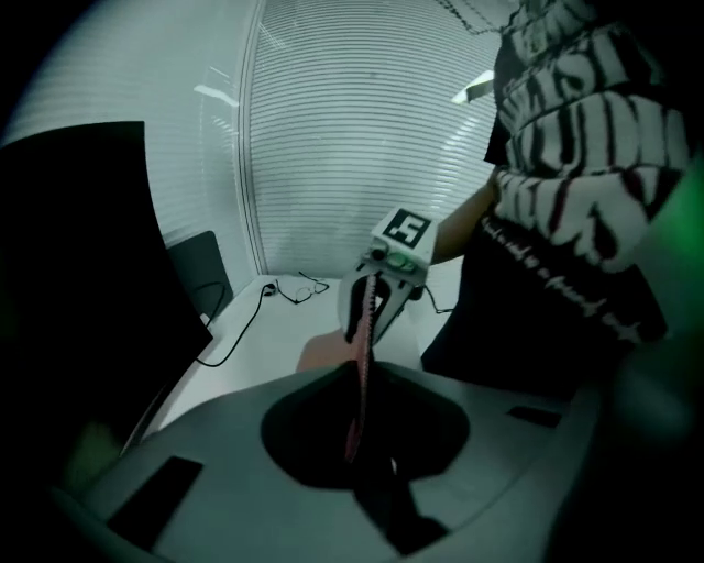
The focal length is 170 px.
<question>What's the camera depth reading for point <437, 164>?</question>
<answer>517 mm</answer>
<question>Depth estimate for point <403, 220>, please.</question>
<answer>222 mm</answer>
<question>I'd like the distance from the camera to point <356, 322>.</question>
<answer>209 mm</answer>
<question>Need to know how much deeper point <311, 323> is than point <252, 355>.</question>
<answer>115 mm</answer>
